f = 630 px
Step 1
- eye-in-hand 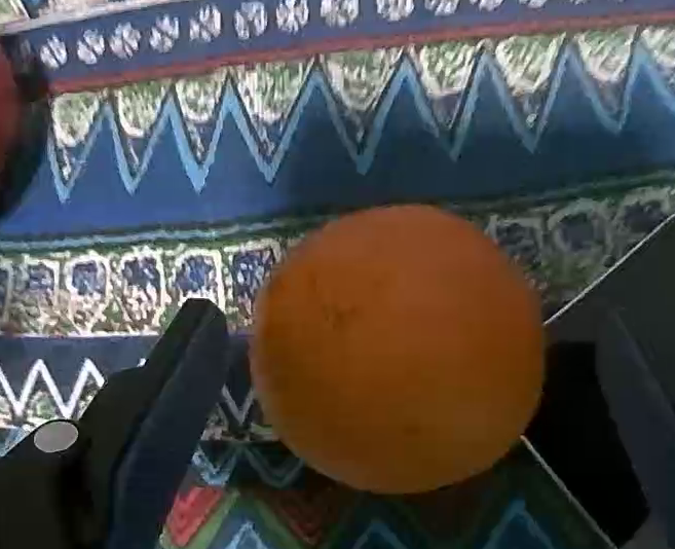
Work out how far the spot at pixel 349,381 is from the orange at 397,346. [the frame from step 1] About 0.011 meters.
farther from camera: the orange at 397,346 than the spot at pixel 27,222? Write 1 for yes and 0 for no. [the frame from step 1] 0
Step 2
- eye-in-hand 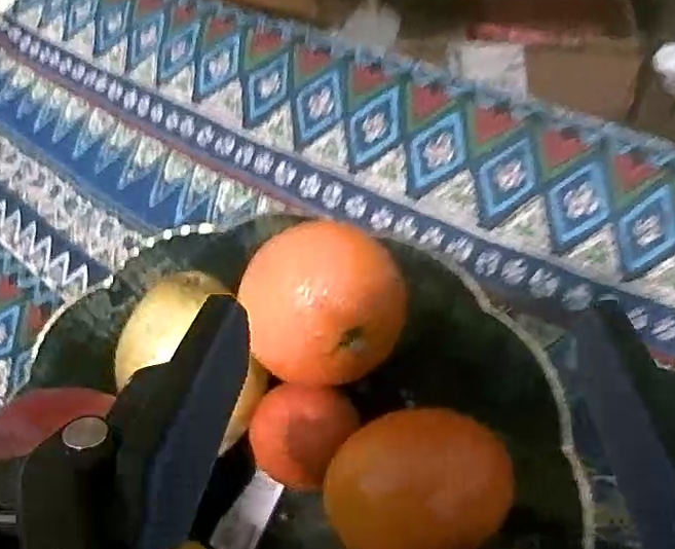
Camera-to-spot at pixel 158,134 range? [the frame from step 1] About 0.185 meters.
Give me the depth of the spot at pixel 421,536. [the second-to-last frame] About 0.157 meters.
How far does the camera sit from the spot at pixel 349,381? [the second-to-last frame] About 0.118 meters.
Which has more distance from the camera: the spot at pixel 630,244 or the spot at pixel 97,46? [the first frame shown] The spot at pixel 97,46.
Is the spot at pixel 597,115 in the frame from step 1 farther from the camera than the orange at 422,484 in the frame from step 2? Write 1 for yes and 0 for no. 0
